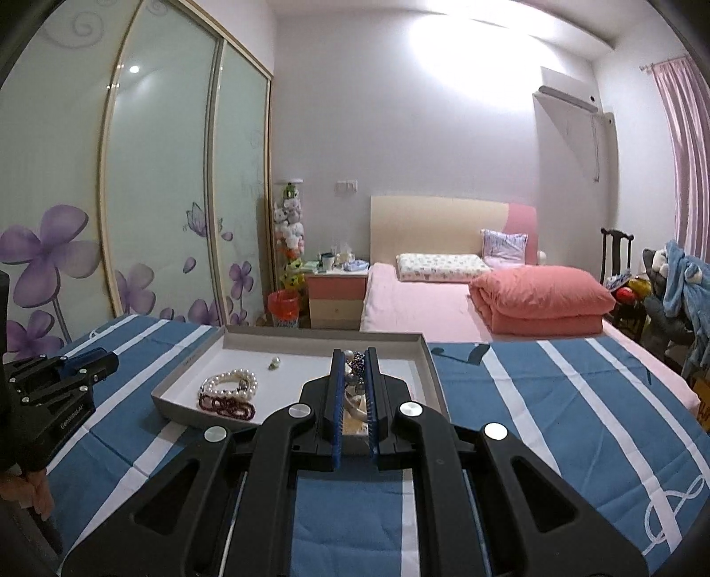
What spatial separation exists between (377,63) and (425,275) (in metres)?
1.88

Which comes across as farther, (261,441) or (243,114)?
(243,114)

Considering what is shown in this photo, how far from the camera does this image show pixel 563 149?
69.23 inches

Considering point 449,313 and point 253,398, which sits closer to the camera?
point 253,398

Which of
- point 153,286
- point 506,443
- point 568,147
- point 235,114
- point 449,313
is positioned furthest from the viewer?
point 568,147

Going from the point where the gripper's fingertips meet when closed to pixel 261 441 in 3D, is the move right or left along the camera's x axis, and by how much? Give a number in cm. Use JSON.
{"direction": "left", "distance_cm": 2.6}

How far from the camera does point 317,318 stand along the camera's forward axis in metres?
2.08

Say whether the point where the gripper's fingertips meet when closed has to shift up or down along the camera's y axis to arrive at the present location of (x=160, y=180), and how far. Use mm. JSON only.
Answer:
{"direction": "up", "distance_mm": 548}

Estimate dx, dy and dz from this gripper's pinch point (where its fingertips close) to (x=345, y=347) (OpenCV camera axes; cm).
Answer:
(-1.5, 5.2, 27.2)

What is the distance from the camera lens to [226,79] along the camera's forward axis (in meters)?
1.26

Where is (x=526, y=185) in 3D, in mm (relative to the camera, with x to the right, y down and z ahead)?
(1488, -894, 1918)

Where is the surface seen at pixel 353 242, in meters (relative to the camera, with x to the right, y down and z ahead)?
(-0.016, -0.376, 2.234)

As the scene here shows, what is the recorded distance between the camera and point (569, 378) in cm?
29.3

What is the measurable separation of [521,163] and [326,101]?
1760mm

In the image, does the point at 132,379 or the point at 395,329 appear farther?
the point at 395,329

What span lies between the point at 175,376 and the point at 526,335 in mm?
1227

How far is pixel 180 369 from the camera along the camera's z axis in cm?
29.4

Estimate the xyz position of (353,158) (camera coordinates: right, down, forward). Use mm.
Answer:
(-15, -1050, 2050)

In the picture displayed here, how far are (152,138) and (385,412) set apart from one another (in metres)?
1.42

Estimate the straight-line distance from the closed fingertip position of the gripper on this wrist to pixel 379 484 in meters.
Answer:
0.14

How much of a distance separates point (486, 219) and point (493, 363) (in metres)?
1.95

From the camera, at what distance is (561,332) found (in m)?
0.97

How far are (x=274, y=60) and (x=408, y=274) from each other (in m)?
2.33

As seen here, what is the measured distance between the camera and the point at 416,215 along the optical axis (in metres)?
2.06

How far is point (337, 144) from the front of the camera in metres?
2.03

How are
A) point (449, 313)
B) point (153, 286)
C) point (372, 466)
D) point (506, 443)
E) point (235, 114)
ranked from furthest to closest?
point (235, 114) → point (449, 313) → point (153, 286) → point (372, 466) → point (506, 443)

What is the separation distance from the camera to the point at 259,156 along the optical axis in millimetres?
1968
